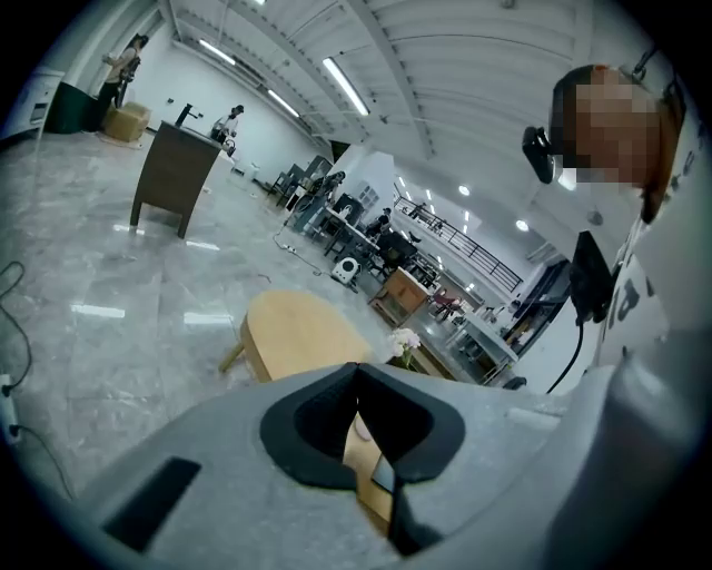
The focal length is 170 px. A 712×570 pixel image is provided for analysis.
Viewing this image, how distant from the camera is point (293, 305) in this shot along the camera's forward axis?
636 millimetres

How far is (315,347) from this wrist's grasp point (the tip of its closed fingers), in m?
0.485

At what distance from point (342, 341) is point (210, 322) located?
2.494ft

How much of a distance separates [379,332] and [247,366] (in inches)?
66.38

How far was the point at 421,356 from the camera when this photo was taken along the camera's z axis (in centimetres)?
203.8

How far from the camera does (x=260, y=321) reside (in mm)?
465

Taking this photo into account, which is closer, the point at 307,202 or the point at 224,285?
the point at 224,285

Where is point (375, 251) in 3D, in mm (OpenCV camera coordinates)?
(358, -554, 3188)

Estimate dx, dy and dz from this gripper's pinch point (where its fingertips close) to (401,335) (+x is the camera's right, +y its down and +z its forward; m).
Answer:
(0.157, 0.157, 0.488)

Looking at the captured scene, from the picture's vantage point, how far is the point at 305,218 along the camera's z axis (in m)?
3.342

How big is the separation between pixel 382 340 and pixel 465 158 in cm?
315.5

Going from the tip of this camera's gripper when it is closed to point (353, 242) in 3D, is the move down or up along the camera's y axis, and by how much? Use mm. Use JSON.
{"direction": "up", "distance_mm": 821}

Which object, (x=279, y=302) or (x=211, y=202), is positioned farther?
(x=211, y=202)

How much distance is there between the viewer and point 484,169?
6.633 ft

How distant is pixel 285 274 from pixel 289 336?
4.485 ft

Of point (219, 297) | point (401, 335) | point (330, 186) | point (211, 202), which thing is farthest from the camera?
point (330, 186)

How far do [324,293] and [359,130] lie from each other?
4.097 metres

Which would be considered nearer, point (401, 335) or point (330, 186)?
point (401, 335)

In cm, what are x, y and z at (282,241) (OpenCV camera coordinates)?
(-114.6, -59.1, 240.1)

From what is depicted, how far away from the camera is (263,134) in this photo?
11.972 ft

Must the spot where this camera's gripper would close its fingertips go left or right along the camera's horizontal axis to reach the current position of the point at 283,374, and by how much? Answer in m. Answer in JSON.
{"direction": "left", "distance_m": 0.198}

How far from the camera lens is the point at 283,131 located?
3.858 metres

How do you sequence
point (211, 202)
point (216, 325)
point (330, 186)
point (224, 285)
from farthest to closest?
point (330, 186) → point (211, 202) → point (224, 285) → point (216, 325)

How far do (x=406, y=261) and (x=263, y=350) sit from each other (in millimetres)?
3547

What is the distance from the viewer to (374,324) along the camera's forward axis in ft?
7.325

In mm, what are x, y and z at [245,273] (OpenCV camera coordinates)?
(-954, -54, 1277)

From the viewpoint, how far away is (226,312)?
87.3 centimetres
